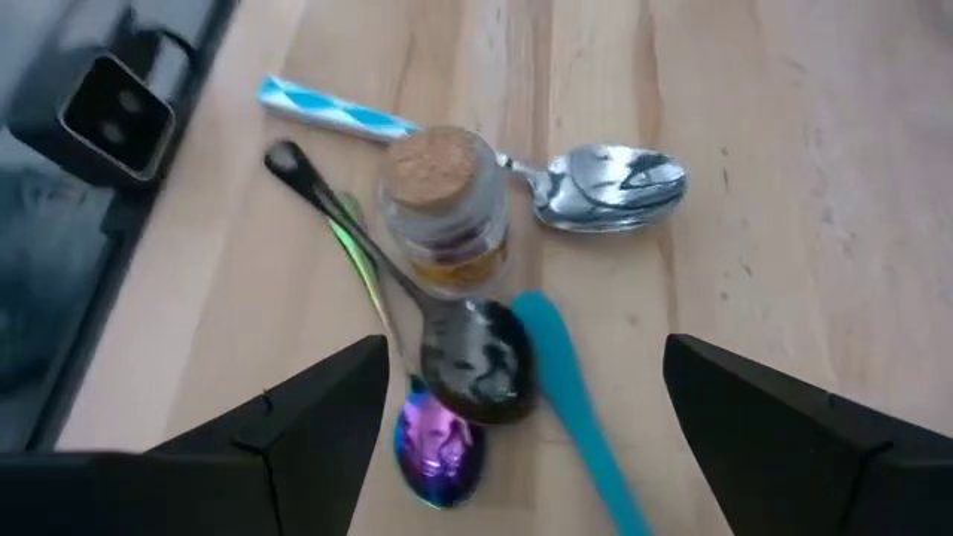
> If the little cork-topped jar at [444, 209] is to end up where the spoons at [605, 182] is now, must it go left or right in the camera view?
Right
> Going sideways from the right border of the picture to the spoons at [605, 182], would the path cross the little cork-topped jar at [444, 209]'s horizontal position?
No
